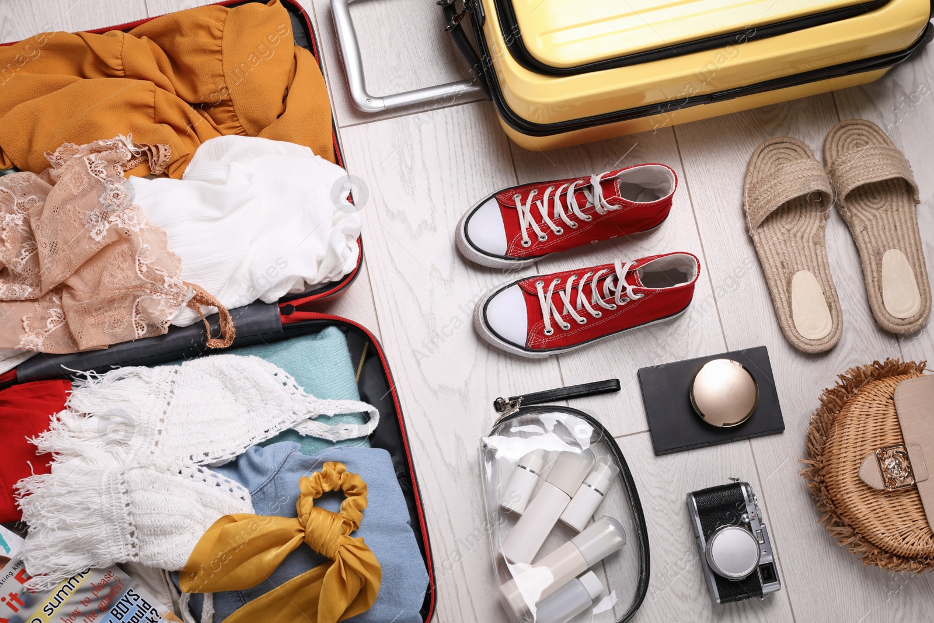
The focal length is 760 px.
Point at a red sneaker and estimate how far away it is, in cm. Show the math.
Position in the image: (586, 303)
Endpoints: (476, 328), (700, 272)
Size in pixels = √((700 − 476)² + (328 − 272)²) = 231 px
Real size ≈ 25.6 cm
Distance from the camera = focal length × real size / size in pixels = 760 × 25.6 / 231 = 84.2 cm
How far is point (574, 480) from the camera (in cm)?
79.1
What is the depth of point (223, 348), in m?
0.764
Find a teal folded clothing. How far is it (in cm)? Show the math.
Position in the image: (316, 379)
Endpoints: (298, 337), (344, 445)
Size in pixels = √((344 − 298)² + (445 − 337)²) = 117 px
Real size ≈ 11.6 cm
Distance from the camera = focal length × real size / size in pixels = 760 × 11.6 / 117 = 75.4 cm
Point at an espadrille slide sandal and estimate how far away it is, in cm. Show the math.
Position in the image: (793, 239)
Endpoints: (774, 138), (814, 351)
Size in pixels = √((814 − 774)² + (351 − 138)²) = 217 px
Real size ≈ 24.8 cm
Distance from the camera = focal length × real size / size in pixels = 760 × 24.8 / 217 = 86.9 cm
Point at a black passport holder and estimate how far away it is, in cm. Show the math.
Position in the image: (684, 417)
Endpoints: (647, 410), (777, 395)
Size in pixels = √((777 − 647)² + (410 − 395)²) = 131 px
Real size ≈ 14.8 cm
Distance from the camera = focal length × real size / size in pixels = 760 × 14.8 / 131 = 85.9 cm
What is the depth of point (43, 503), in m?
0.676
